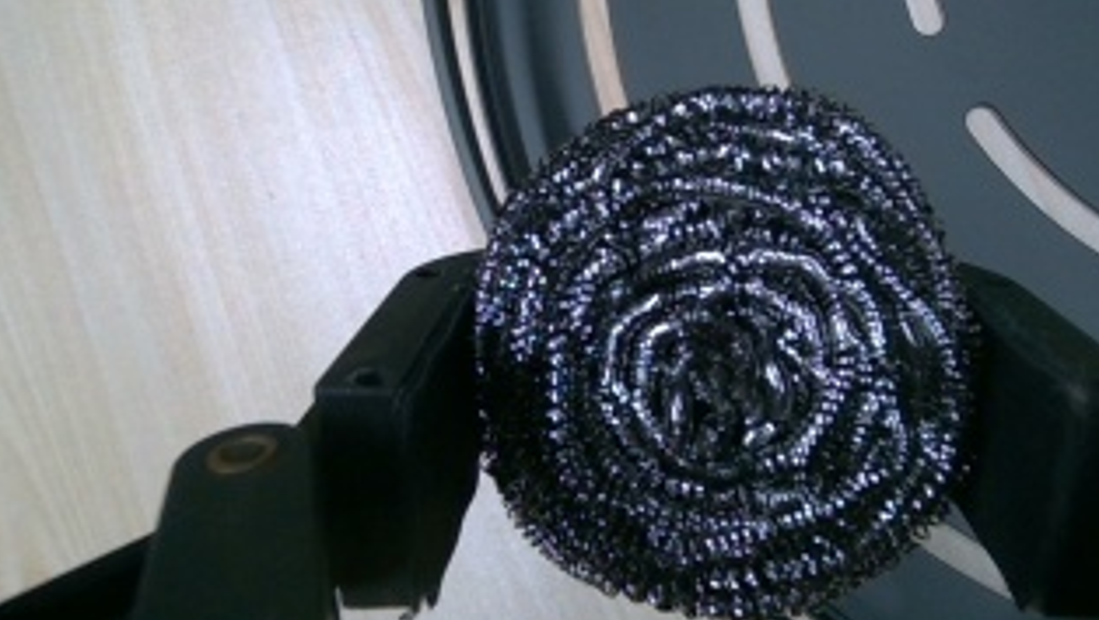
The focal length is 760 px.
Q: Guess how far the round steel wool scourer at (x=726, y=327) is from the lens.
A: Estimated at 6.5 cm.
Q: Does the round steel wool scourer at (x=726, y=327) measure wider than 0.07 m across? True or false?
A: false
